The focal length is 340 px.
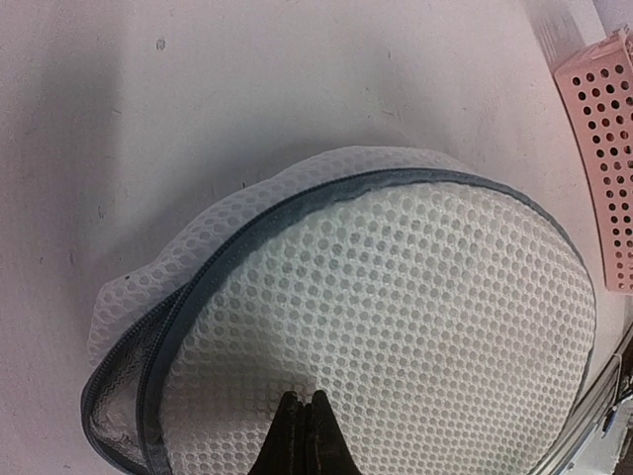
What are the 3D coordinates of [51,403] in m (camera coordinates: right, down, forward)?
(-0.094, 0.063, 0.088)

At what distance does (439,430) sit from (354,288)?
0.068 m

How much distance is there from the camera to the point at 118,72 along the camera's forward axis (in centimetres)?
10.1

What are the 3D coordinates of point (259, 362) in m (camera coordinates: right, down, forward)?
(-0.013, 0.034, 0.083)

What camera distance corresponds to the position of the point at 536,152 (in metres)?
0.212

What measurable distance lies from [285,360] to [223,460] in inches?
1.59

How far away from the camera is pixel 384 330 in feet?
0.305

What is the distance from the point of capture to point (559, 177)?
9.02 inches

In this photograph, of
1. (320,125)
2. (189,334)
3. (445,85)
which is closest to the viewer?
(189,334)

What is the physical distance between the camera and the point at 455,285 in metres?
0.093

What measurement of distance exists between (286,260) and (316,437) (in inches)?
1.70

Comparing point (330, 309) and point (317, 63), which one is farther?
point (317, 63)

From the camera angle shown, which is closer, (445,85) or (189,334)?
(189,334)

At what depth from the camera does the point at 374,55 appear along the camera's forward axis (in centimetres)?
14.9

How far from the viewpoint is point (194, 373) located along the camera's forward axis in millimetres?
78

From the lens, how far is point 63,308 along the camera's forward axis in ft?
0.306

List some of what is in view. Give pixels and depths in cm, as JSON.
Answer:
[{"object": "bag", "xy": [396, 317], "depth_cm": 9.3}]

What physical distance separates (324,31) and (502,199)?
0.356 ft
